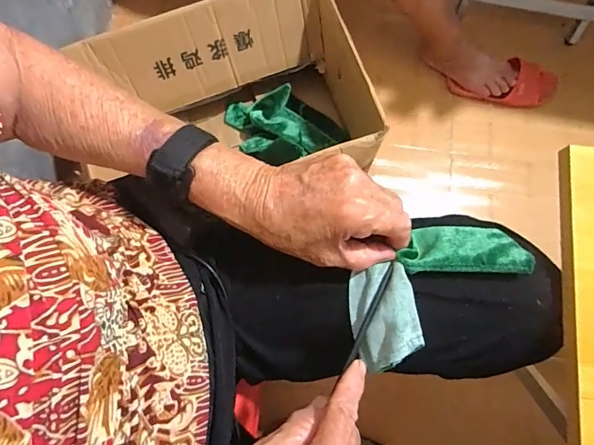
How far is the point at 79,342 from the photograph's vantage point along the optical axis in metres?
0.21

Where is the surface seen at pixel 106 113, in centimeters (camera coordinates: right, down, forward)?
(-13.5, -7.7, 28.7)

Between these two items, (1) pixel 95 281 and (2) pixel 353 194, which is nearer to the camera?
(1) pixel 95 281

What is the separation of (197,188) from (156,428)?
0.16m

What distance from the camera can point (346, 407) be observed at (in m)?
0.27

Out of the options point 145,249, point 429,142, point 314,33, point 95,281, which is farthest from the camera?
point 429,142

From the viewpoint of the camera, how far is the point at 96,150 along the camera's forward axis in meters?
0.29

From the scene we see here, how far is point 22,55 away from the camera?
276 millimetres

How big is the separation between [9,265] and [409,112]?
0.85m

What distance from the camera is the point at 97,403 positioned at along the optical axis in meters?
0.22

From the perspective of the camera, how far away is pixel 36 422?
0.19 m

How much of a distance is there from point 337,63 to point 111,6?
0.56 m

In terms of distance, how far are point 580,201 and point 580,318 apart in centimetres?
9.0

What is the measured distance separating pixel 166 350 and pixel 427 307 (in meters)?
0.20

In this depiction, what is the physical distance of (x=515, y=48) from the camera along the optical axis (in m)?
1.00

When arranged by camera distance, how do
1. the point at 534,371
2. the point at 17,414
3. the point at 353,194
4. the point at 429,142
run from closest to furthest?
the point at 17,414 < the point at 353,194 < the point at 534,371 < the point at 429,142

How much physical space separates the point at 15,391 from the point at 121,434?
8.1 cm

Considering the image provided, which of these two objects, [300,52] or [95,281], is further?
[300,52]

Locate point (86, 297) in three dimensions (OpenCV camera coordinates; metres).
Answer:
(-0.112, 0.040, 0.215)

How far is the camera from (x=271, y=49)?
76.8 cm

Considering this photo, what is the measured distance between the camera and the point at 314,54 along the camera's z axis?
0.79 metres

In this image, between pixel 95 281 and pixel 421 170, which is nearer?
pixel 95 281

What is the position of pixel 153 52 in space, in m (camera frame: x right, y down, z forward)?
(-0.247, -0.292, 0.695)
